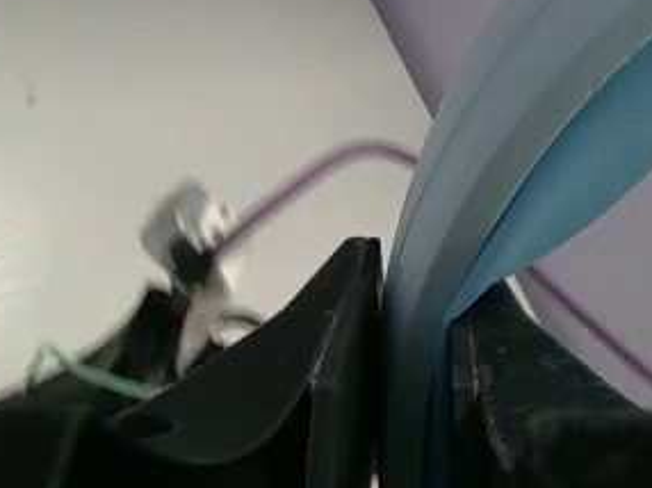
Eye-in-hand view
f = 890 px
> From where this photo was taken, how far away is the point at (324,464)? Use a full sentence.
Measured from the camera, the point at (324,464) is 8 centimeters away.
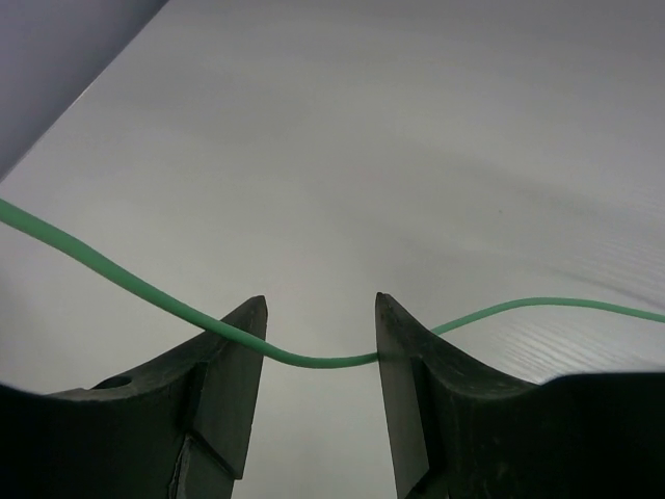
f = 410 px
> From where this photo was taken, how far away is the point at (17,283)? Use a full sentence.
Measured from the camera, the point at (17,283) is 42 centimeters away.
